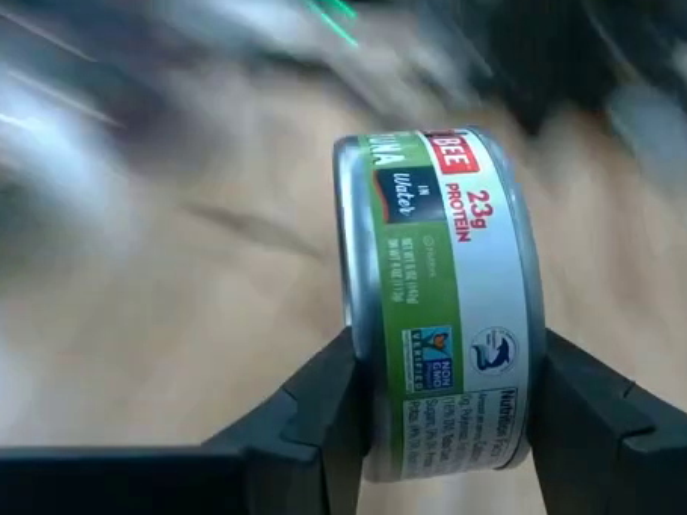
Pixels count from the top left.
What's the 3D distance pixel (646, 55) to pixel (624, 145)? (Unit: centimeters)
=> The distance is about 11.6 cm.
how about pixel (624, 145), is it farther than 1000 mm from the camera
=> no
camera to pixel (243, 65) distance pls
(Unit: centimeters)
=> The camera is 64.5 cm from pixel (243, 65).
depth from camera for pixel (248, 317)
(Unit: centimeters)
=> That's 41.4 cm.
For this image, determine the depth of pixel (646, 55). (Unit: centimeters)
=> Somewhere near 54.8 cm.
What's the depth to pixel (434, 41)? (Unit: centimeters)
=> Maybe 66.9 cm.
